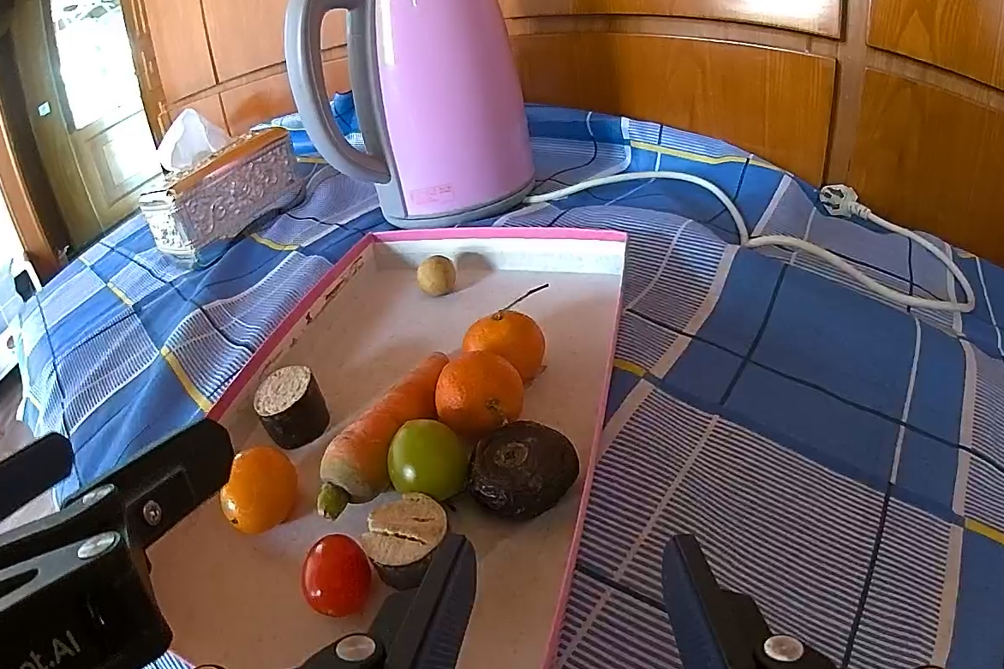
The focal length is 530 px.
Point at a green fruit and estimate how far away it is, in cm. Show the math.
Location: (427, 455)
Edge pixels: (388, 450), (469, 467)
Span in the image = √((469 - 388)² + (467 - 450)²) = 83 px
Real span ≈ 3.2 cm
Distance from the camera = focal length × real span / span in the image = 530 × 3.2 / 83 = 20.4 cm
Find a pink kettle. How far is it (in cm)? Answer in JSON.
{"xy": [416, 81], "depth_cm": 31.9}
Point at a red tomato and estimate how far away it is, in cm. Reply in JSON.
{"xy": [334, 573], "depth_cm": 16.3}
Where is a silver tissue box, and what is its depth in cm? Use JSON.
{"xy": [224, 194], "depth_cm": 42.3}
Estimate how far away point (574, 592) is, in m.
0.182
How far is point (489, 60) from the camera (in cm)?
33.2
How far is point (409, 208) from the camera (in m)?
0.389
